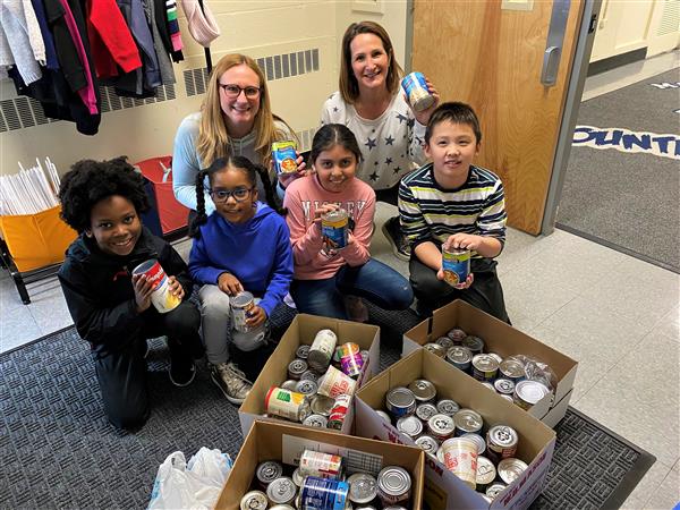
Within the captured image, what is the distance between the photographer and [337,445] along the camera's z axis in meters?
1.17

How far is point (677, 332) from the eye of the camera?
1.84 meters

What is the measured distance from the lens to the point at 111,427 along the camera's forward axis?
5.07 ft

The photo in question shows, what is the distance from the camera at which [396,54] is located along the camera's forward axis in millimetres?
2820

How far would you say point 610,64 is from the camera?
506cm

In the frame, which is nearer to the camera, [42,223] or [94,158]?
[42,223]

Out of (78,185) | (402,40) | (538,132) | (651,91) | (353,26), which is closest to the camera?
(78,185)

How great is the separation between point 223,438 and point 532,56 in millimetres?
1932

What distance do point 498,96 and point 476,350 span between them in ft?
4.42

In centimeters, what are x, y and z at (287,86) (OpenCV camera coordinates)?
(-31, -100, 304)

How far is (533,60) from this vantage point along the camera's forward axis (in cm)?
219

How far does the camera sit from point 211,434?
1.51m

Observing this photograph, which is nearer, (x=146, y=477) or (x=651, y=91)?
(x=146, y=477)

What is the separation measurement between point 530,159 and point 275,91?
4.93 feet

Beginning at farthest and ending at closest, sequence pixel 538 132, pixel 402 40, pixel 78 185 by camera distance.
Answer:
pixel 402 40 → pixel 538 132 → pixel 78 185

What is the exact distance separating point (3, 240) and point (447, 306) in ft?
5.95

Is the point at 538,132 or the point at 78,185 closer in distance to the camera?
the point at 78,185

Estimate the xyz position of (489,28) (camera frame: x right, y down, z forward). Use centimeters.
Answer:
(67, -102, 229)

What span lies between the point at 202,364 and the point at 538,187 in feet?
5.53

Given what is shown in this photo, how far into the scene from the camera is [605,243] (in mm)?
2389

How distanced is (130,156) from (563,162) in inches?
82.8

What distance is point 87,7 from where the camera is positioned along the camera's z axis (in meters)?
1.98

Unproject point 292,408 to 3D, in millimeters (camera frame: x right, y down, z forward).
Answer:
(-121, 395, 1315)
